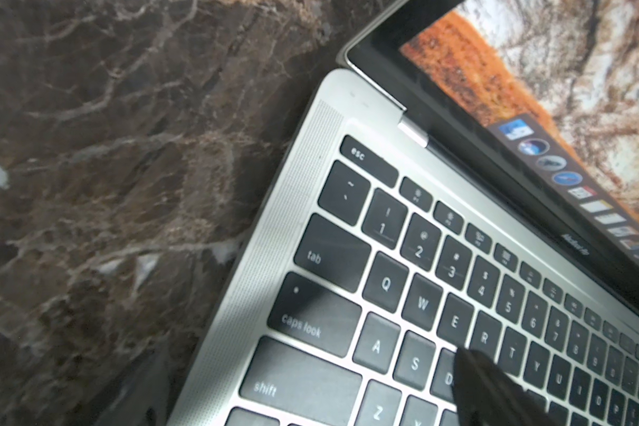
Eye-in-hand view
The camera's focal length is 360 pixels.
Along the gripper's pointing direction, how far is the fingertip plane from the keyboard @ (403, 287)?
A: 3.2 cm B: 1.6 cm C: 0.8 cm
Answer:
A
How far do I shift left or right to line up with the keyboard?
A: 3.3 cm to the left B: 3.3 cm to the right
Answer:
B
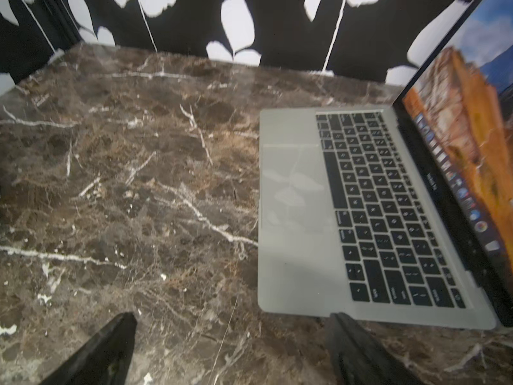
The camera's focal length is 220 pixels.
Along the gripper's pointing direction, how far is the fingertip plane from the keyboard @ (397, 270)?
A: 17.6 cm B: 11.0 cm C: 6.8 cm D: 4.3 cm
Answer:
B
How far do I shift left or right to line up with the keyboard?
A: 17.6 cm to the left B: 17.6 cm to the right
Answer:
B
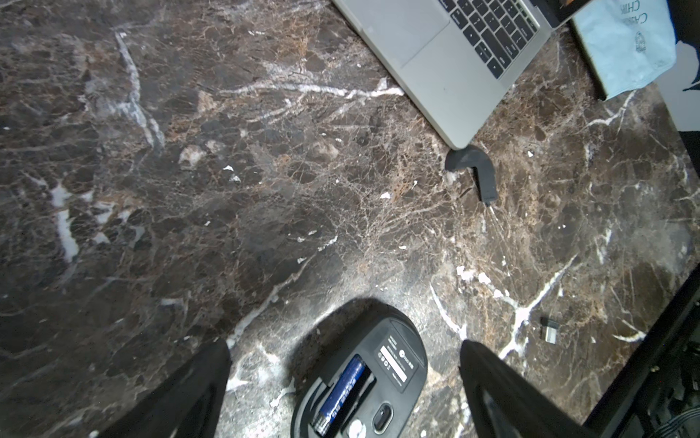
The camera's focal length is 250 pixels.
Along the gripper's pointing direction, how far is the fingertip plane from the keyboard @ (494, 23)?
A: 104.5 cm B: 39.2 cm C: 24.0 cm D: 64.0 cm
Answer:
C
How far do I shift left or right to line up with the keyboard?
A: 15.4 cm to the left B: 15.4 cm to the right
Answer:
B
